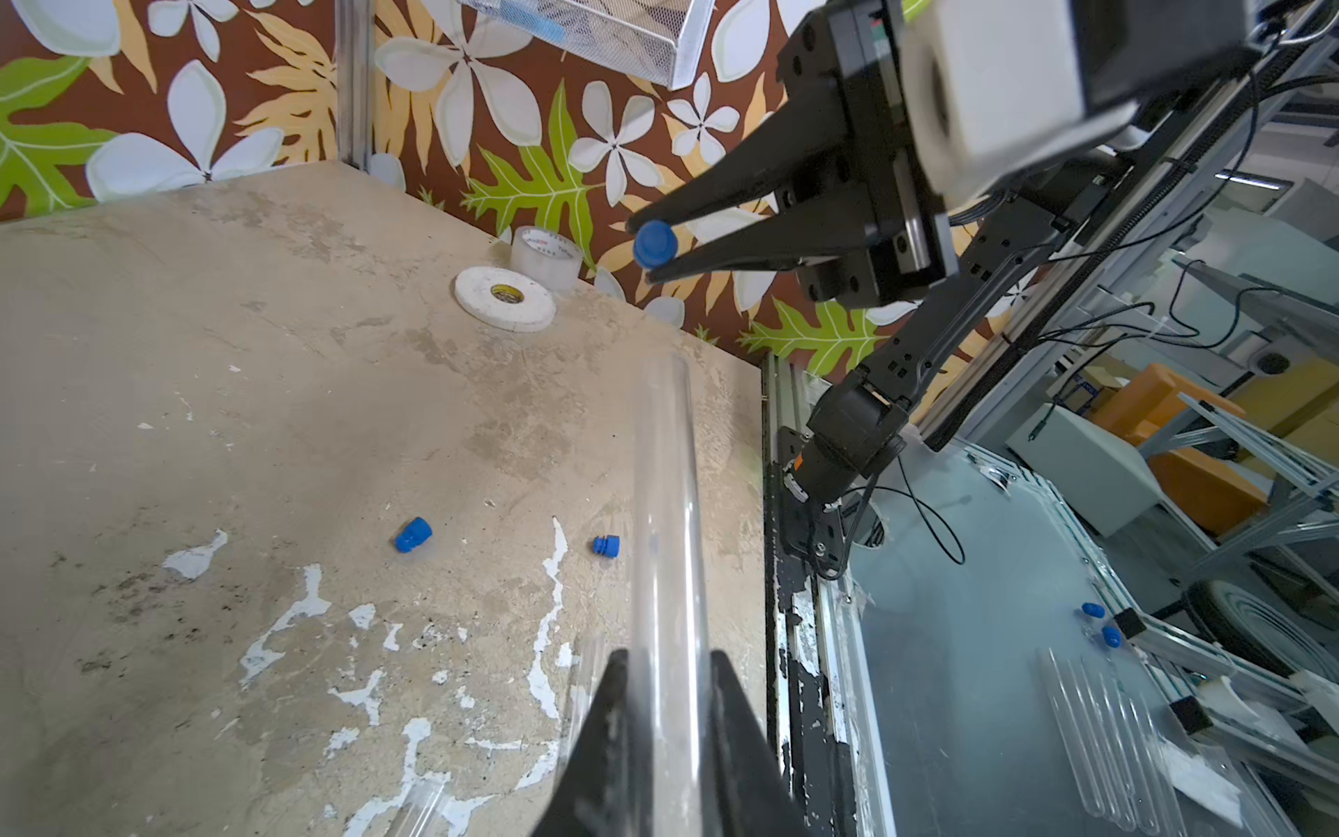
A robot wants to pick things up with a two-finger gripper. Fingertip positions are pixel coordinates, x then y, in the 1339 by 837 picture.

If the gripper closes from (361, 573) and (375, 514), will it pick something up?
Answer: No

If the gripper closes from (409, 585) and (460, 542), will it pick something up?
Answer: No

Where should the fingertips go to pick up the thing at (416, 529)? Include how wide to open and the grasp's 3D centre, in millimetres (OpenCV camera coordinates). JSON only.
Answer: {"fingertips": [[393, 527], [432, 557]], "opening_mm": 35, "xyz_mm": [-177, 85, 327]}

